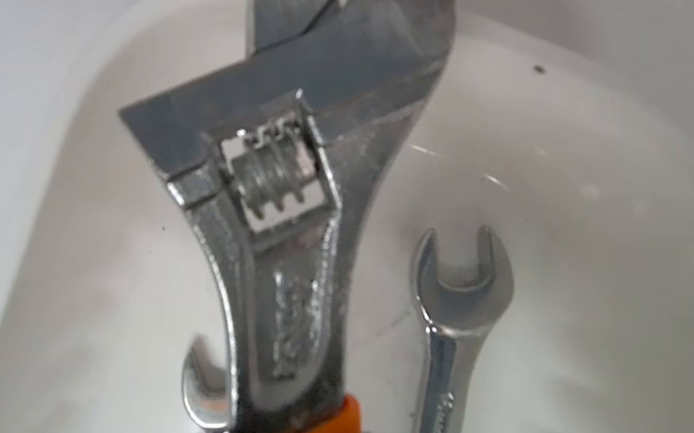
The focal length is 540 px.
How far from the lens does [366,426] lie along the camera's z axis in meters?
0.176

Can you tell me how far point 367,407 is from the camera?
0.177 metres

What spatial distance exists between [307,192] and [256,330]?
0.068ft

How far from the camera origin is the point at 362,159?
0.282ft

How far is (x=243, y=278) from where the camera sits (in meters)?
0.080

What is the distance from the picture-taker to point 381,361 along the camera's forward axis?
17.8 centimetres

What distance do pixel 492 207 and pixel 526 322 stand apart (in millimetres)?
36

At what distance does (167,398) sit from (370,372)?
2.47 inches

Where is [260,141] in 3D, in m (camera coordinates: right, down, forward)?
(-0.013, -0.011, 0.080)

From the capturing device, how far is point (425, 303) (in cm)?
17.3

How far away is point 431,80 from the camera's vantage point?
3.54 inches

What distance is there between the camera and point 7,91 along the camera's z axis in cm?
15.5

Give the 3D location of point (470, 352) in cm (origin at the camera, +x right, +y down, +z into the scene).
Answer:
(3.7, 3.8, 18.1)

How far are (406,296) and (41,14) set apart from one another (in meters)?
0.144

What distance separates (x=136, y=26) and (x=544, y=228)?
0.458 feet

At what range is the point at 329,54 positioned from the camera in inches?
3.32

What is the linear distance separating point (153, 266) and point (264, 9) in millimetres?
105

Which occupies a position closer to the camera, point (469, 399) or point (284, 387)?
point (284, 387)

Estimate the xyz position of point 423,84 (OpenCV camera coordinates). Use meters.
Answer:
(0.012, -0.021, 0.089)
